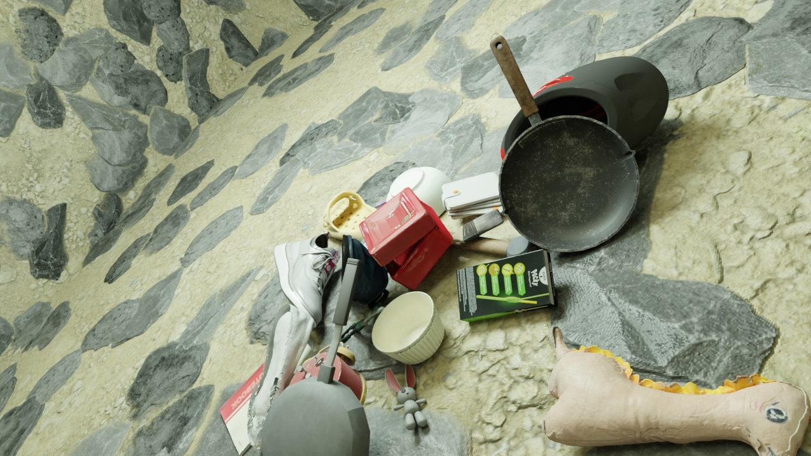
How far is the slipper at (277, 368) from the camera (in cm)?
100.3
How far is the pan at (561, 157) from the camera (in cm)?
88.6
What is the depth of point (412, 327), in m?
0.888
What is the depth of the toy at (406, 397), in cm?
85.2
